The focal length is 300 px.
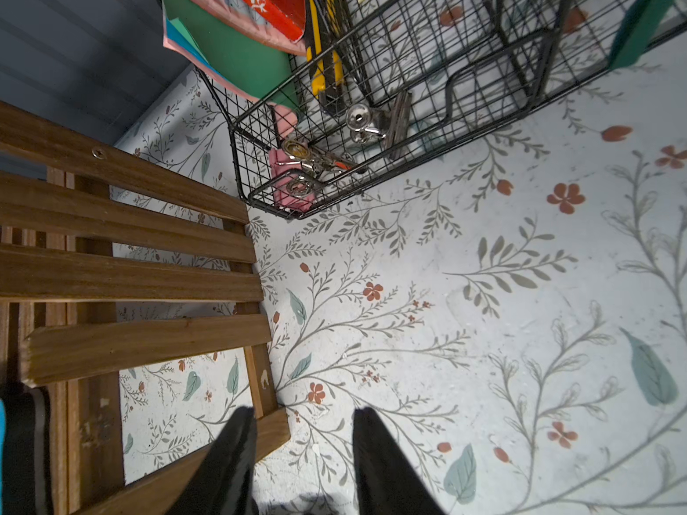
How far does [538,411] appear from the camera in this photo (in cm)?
18.6

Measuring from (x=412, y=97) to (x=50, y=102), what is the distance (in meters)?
0.47

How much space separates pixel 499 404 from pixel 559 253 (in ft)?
0.30

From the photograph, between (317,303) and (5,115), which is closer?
(5,115)

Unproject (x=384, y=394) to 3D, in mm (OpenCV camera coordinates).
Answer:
(28, 92, 220)

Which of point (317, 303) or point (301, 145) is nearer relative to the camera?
point (301, 145)

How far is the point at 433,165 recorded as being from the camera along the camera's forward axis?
226mm

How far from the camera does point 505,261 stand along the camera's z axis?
20.1 cm

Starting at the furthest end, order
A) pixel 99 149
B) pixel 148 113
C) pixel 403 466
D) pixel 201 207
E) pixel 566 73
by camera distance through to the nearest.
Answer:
pixel 148 113, pixel 201 207, pixel 566 73, pixel 99 149, pixel 403 466

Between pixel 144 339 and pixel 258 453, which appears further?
pixel 258 453

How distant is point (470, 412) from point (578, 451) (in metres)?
0.05

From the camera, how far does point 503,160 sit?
0.684 ft

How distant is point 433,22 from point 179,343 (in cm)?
28.8

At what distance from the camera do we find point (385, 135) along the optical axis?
9.07 inches

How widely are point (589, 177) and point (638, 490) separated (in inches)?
6.00

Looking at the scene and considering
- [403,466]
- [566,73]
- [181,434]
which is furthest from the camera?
[181,434]

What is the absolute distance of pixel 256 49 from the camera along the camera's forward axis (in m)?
0.24

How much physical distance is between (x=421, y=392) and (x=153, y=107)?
0.48m

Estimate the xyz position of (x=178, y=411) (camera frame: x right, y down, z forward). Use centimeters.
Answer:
(-17.9, 15.5, 30.0)

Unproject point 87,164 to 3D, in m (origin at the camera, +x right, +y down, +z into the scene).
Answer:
(-0.153, -0.052, 0.158)

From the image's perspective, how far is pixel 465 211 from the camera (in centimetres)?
21.4

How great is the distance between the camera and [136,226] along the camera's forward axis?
0.18 metres

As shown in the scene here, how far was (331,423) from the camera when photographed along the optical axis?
0.23 meters
